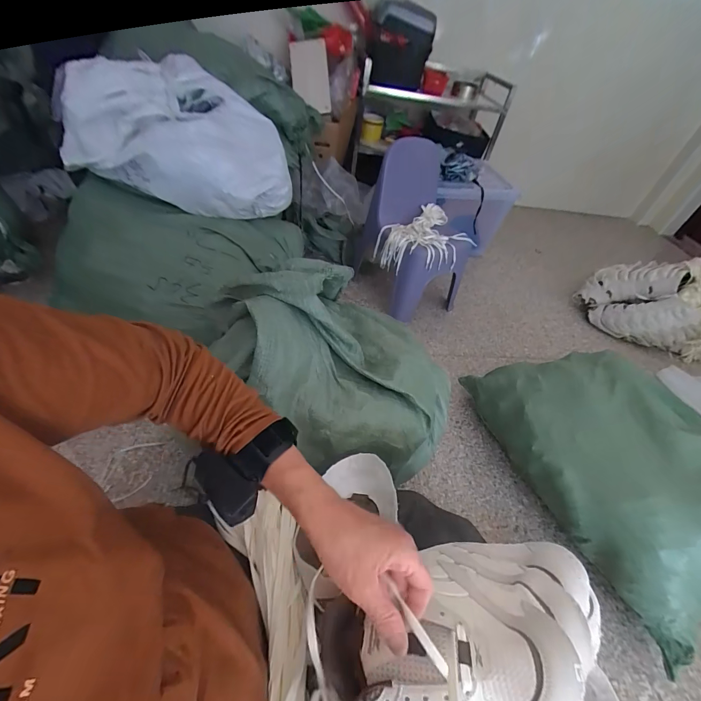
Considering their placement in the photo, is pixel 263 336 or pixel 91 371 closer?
pixel 91 371

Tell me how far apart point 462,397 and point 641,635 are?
0.692 metres

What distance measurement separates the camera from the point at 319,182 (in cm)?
149.5

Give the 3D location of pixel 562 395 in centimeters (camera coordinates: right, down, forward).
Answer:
(56.6, 12.0, 89.7)

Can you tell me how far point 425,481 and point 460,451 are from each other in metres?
0.158

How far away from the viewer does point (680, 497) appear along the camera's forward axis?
0.687 m

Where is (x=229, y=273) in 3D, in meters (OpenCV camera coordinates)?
(-0.339, -0.215, 0.938)

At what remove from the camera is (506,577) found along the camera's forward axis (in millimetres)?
354

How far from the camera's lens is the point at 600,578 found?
2.734ft

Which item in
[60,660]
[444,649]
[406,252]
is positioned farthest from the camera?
[406,252]

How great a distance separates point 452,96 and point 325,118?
59.4 cm

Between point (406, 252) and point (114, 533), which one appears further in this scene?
point (406, 252)

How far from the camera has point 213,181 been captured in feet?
3.032

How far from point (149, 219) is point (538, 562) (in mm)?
1156

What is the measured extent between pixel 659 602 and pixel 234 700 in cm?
84.2

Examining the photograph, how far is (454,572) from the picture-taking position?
35.3 cm

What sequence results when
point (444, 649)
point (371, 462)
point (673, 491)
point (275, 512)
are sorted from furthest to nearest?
point (673, 491) → point (371, 462) → point (275, 512) → point (444, 649)

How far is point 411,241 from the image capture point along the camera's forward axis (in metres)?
1.214

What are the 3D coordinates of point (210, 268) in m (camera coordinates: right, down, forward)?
(-0.391, -0.230, 0.937)

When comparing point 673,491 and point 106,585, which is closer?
point 106,585

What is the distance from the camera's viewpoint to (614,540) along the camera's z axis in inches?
28.48

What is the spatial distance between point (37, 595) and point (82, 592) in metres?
0.029

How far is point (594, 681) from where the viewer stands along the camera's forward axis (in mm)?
393
